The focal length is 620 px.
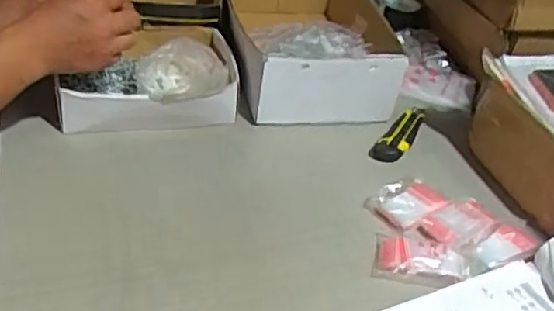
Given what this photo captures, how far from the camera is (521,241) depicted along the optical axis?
699mm

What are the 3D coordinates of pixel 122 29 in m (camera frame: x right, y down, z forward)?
(-0.177, -0.144, 0.710)

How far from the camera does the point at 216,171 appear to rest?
0.744 meters

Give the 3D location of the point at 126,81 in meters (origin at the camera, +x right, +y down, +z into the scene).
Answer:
(-0.197, -0.097, 0.810)

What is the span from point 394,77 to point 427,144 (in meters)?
0.102

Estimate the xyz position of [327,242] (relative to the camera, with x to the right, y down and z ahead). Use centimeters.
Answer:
(5.5, 9.5, 67.6)

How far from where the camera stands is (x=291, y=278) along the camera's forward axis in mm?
630

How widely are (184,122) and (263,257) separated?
0.234m

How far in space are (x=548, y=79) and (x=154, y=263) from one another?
51.0 centimetres

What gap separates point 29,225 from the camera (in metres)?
0.636

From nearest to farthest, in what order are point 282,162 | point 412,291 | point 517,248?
point 412,291 < point 517,248 < point 282,162

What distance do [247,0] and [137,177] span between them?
0.404m

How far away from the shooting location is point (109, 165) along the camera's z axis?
74.6cm

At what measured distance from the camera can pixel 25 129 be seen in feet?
2.475

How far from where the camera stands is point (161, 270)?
63.3 centimetres

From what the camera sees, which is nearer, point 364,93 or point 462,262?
point 462,262

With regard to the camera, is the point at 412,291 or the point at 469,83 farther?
the point at 469,83

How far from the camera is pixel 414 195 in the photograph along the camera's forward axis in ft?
2.366

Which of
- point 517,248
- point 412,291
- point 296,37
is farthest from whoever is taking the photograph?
point 296,37

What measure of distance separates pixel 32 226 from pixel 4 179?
83 millimetres

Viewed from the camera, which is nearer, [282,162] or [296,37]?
[282,162]

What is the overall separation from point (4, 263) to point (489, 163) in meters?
0.589

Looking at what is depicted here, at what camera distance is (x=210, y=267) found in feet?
2.110
